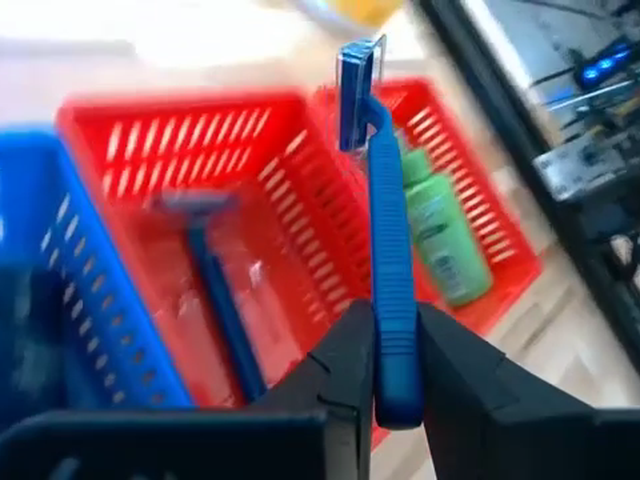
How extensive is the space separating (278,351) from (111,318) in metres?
0.086

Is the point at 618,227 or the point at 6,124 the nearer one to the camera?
the point at 6,124

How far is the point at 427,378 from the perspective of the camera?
3.36 inches

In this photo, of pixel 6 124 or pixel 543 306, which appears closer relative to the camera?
pixel 6 124

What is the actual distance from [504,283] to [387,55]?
24.5 centimetres

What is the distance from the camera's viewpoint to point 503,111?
45.4 centimetres

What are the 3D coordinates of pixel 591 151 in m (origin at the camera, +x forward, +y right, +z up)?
(0.414, 0.274, 0.090)

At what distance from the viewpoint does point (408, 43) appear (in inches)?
17.10

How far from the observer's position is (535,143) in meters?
0.458

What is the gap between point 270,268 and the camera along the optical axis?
0.230 m

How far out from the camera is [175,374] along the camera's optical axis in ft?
0.431

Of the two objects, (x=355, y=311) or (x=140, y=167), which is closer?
(x=355, y=311)

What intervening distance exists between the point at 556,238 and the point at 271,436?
473 millimetres

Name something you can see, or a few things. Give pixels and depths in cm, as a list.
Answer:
- blue razor (378, 227): 11.0 cm

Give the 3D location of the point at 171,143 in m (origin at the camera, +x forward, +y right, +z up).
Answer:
(0.189, -0.063, 0.041)

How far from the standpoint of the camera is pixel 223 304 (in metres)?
0.201

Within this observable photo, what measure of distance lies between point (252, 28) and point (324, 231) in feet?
0.565

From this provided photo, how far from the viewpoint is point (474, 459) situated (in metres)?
0.064
